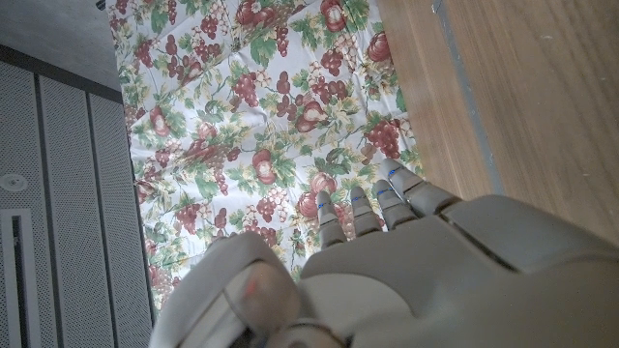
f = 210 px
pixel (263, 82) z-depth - 591mm
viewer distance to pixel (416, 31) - 321mm
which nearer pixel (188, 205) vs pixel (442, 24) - Pixel (442, 24)
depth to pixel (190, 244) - 616mm
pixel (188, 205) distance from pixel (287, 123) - 368mm
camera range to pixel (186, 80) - 647mm
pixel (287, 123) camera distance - 568mm
